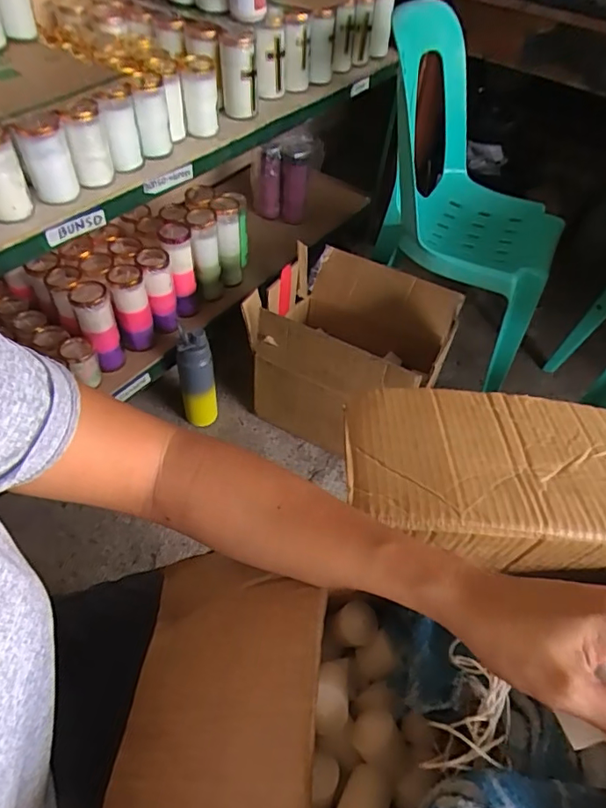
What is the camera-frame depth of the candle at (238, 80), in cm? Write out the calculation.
Edges: (235, 31), (240, 120)
True size across the line of sight ≈ 18.1 cm
Size in pixels = √((240 − 235)² + (120 − 31)²) = 89 px
Focal length ≈ 510 px
Distance = focal length × true size ÷ size in pixels = 510 × 18.1 ÷ 89 = 103.7 cm
